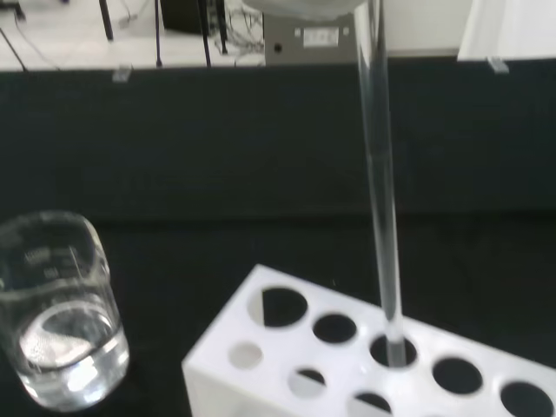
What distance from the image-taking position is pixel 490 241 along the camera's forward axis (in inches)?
17.03

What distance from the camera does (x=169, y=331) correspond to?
0.364 metres

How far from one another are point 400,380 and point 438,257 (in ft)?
0.673

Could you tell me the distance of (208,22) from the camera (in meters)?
2.853

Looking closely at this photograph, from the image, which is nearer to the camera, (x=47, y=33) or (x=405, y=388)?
(x=405, y=388)

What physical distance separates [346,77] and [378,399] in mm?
527

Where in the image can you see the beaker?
(56, 314)

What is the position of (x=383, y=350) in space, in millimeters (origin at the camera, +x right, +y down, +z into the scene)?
(48, 66, 247)

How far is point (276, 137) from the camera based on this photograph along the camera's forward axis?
571mm

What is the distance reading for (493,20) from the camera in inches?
55.58

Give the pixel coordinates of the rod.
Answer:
(380, 174)

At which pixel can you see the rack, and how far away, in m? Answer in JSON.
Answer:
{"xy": [287, 366], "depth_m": 0.236}

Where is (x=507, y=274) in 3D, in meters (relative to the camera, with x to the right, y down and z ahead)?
(0.170, 0.049, 0.402)

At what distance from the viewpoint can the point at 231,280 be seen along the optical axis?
15.85 inches

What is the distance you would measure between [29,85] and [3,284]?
46.7 cm

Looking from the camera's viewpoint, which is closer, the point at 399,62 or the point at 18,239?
the point at 18,239

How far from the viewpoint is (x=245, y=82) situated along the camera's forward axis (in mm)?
686

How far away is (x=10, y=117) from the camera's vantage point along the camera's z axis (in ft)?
2.025

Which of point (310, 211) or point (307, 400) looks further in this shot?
point (310, 211)

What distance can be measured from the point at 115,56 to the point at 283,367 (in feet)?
8.831
